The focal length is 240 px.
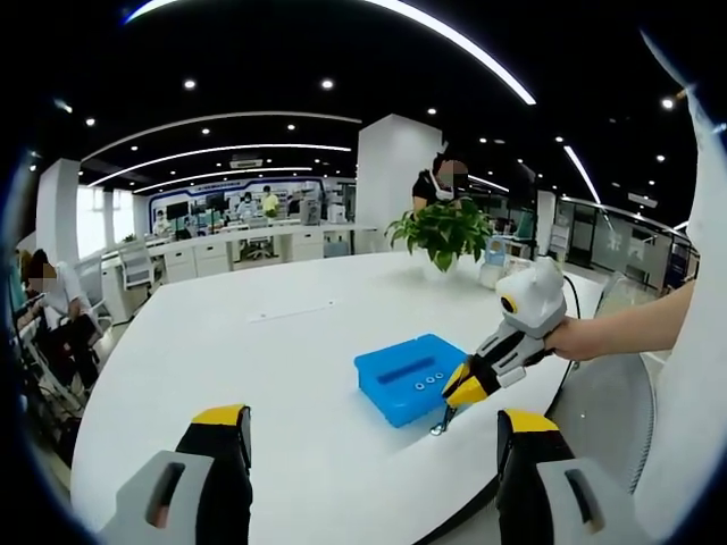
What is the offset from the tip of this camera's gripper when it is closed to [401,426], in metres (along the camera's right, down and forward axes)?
(0.029, 0.122, 0.175)

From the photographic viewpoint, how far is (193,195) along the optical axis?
169.87 inches

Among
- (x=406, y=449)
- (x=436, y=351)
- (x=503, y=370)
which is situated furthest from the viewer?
(x=436, y=351)

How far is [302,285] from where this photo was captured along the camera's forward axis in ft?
2.69

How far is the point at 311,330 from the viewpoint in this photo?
53.2cm

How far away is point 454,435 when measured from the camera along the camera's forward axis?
0.27m

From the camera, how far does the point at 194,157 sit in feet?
11.52

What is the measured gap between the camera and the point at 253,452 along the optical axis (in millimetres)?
225

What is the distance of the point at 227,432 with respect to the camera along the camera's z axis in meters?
0.07

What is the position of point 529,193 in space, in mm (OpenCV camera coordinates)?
(1309, -867, 1633)

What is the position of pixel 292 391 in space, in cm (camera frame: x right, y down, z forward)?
(-13.8, 15.7, 34.7)

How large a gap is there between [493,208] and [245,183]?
5.87 meters

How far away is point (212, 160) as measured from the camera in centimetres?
401.4

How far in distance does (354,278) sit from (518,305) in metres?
0.74

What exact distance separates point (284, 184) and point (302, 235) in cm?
343.6

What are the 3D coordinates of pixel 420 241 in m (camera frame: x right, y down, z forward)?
(0.154, -0.190, 0.838)

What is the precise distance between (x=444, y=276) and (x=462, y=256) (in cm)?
56.5

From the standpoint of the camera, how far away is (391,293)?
78.1 cm

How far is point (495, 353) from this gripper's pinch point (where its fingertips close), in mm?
207

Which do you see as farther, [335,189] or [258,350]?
[335,189]

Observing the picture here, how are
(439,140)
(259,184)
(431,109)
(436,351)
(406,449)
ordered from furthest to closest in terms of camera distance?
(259,184)
(439,140)
(431,109)
(436,351)
(406,449)

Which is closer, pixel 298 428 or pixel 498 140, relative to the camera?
pixel 298 428

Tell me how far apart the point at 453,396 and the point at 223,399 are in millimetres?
344

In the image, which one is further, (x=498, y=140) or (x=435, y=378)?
(x=498, y=140)

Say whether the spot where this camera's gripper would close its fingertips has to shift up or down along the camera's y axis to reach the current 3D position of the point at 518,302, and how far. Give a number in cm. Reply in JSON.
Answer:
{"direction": "up", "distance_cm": 4.9}

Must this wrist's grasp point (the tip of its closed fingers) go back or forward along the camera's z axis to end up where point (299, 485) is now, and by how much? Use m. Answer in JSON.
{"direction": "forward", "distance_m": 0.079}

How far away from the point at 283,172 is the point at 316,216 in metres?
2.88
